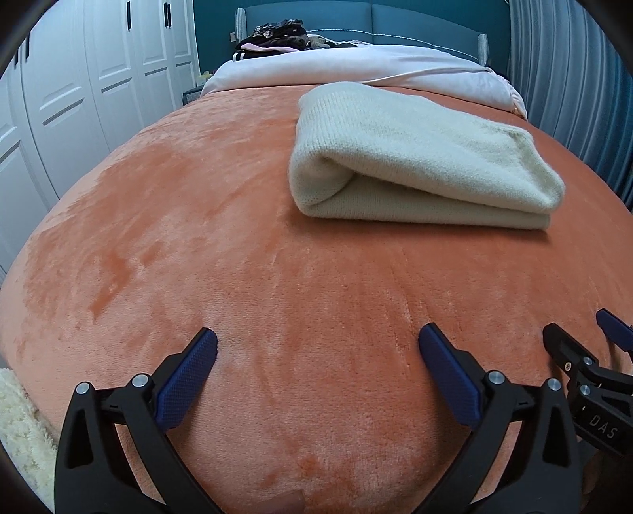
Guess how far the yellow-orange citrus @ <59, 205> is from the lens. No yellow-orange citrus in this image
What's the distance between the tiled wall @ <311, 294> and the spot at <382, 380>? Not found
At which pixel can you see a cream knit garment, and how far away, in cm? <419, 157>, 13.7 cm
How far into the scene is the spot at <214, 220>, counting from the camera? 17.1 cm
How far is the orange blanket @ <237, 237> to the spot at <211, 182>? 9.1 cm
